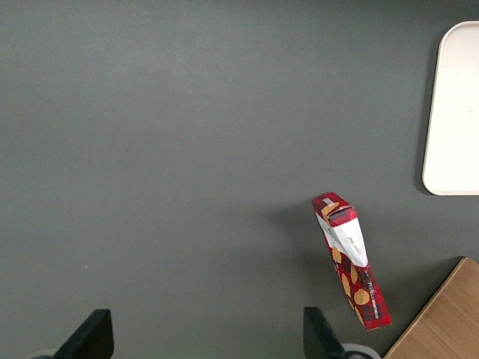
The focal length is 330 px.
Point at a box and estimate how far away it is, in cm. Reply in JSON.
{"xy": [352, 262], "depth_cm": 49.9}
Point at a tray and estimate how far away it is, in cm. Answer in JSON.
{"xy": [465, 110], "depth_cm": 52.0}
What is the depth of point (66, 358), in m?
0.113
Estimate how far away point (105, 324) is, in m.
0.140
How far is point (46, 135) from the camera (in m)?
0.557
